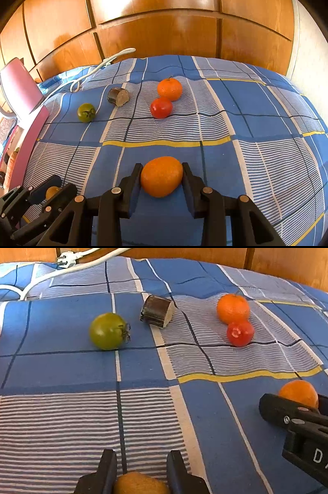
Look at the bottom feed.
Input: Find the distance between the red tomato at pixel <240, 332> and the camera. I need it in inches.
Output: 7.8 in
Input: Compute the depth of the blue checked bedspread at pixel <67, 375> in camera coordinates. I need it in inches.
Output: 6.9 in
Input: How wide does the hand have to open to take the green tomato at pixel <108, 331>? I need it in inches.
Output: 1.3 in
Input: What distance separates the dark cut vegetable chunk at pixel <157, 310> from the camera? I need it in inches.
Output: 8.3 in
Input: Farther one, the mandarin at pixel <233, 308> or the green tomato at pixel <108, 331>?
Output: The mandarin
